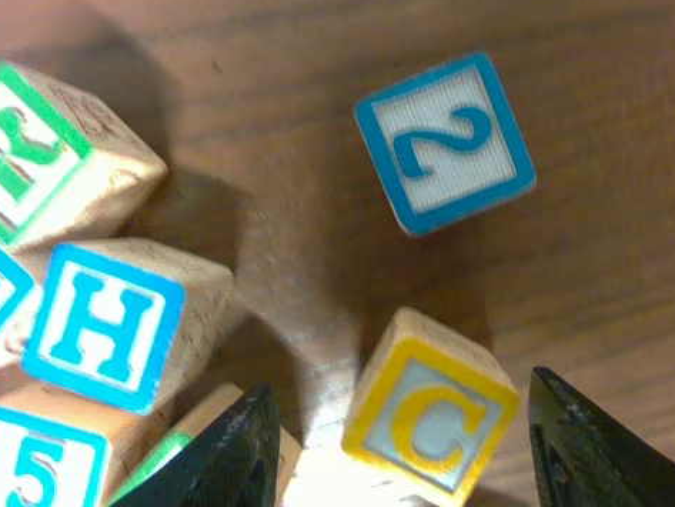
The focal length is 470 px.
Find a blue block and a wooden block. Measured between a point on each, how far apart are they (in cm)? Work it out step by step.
Blue block: pixel (437, 122), depth ~ 9.5 cm
Wooden block: pixel (49, 172), depth ~ 9.8 cm
Difference across the image ~ 8.3 cm
Depth difference = 9.8 - 9.5 = 0.3 cm
Distance = sqrt(difference across the image**2 + depth difference**2) = sqrt(8.3**2 + 0.3**2) = 8.3 cm
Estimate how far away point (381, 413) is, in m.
0.099
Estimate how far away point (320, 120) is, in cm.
12.6
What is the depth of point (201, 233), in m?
0.128
